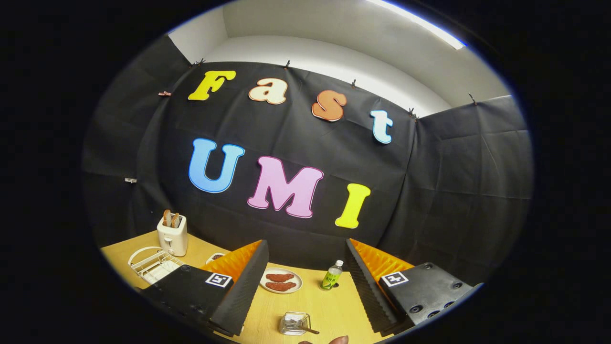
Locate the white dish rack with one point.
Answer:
(152,264)

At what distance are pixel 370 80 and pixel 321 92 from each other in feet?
1.95

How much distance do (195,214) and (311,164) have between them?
2.453ft

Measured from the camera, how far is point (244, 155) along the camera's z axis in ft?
2.51

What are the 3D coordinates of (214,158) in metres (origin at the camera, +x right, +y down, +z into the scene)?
(-0.517, -0.123, 0.731)

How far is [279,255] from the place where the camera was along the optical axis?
2.547 ft

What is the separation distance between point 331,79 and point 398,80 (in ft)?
2.95

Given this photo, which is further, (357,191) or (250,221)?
(357,191)

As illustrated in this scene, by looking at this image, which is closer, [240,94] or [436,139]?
[240,94]

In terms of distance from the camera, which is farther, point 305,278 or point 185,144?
point 185,144

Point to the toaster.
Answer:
(173, 234)

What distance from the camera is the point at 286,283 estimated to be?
0.53 m

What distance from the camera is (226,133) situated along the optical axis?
2.453 ft

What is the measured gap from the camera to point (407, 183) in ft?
3.15

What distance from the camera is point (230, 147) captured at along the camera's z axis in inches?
29.47

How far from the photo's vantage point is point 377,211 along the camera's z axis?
90.9 cm

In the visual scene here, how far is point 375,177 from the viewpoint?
2.995 ft

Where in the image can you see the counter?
[329,305]

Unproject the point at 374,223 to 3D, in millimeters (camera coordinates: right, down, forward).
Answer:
(417, 331, 905)

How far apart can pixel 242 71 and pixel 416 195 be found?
154.7 centimetres
